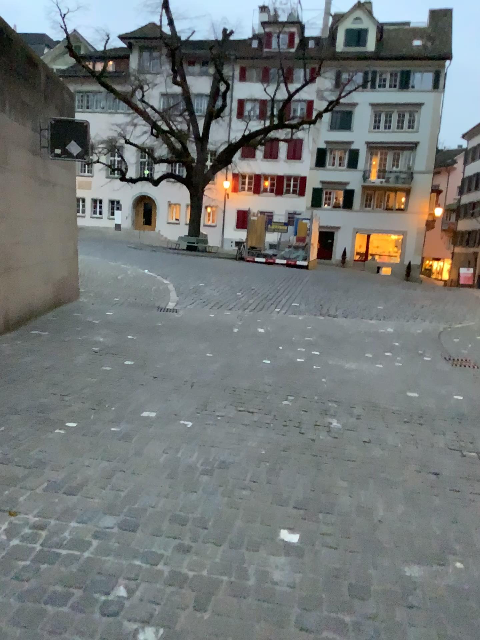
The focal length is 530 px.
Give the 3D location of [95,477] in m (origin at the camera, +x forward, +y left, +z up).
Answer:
(2.81, 0.77, -0.88)

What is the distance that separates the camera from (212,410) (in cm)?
416

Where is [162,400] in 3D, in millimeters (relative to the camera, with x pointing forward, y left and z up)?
(4250, 616, -701)

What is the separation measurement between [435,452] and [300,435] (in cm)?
96

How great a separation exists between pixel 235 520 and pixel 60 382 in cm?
242

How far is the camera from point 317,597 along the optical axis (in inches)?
80.7

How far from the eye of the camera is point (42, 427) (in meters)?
3.44

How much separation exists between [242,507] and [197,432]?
1040 mm

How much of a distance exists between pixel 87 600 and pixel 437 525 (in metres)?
1.78

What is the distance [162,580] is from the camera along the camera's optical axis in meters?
2.05

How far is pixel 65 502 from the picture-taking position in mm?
2518

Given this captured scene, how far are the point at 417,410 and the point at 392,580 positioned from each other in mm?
2680

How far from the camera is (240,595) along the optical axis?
6.62 ft

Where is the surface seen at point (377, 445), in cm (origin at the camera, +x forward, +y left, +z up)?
(377, -99, -94)

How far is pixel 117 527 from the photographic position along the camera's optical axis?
2.36 m

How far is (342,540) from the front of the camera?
2.47 m

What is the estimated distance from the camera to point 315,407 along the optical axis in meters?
4.50
